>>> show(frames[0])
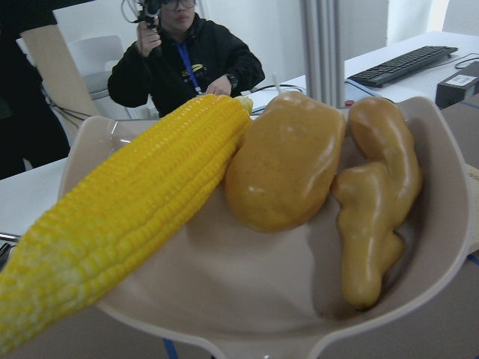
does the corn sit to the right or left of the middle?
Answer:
left
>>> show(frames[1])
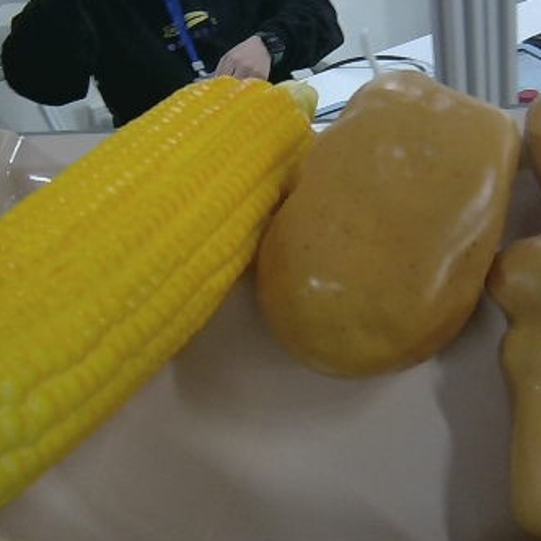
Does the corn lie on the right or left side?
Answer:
left
